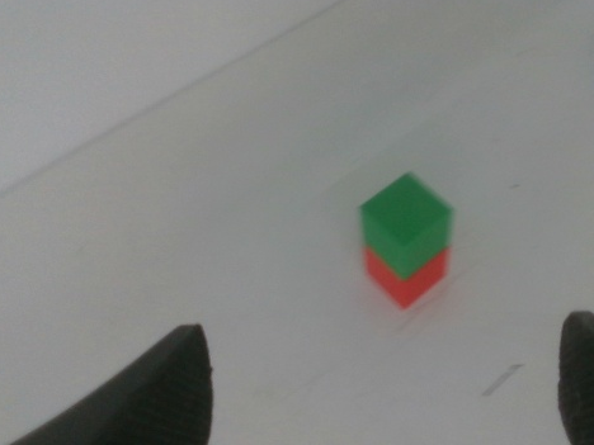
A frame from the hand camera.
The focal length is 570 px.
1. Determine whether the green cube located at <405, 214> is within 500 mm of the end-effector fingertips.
yes
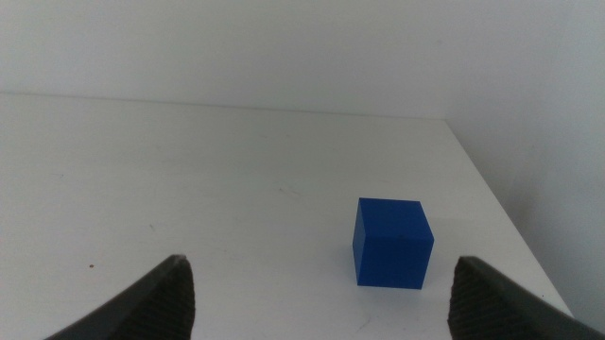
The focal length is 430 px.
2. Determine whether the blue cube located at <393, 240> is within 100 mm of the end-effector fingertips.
no
